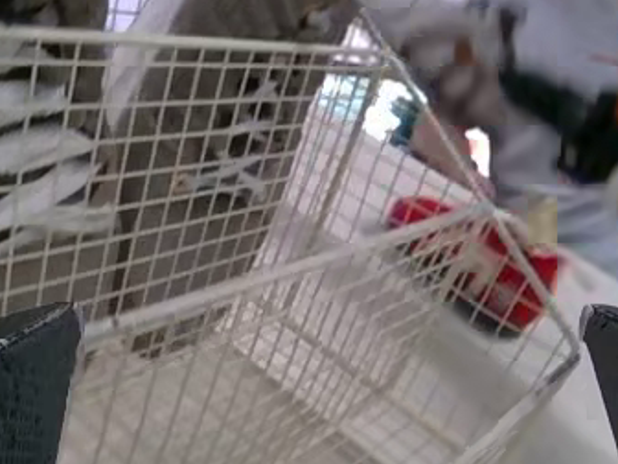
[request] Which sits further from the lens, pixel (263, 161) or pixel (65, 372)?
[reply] pixel (263, 161)
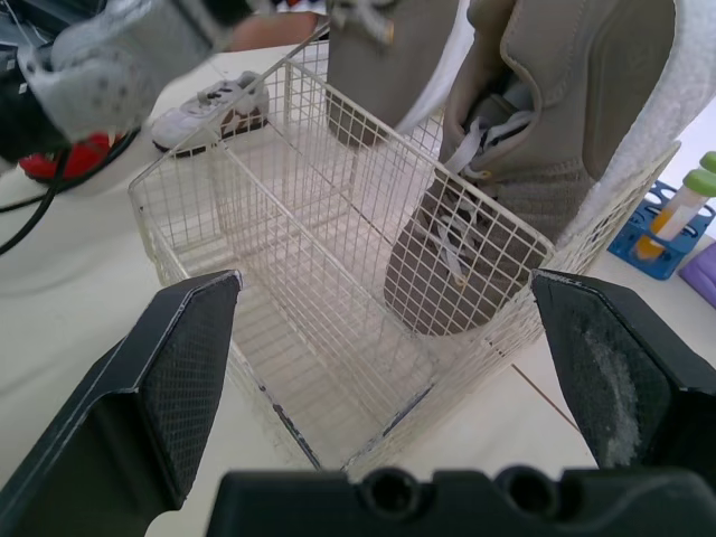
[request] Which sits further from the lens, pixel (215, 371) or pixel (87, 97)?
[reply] pixel (87, 97)
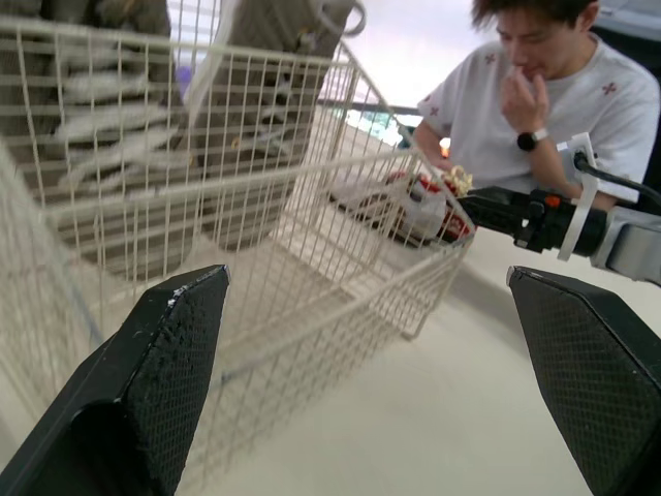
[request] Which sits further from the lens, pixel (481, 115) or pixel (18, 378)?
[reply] pixel (481, 115)
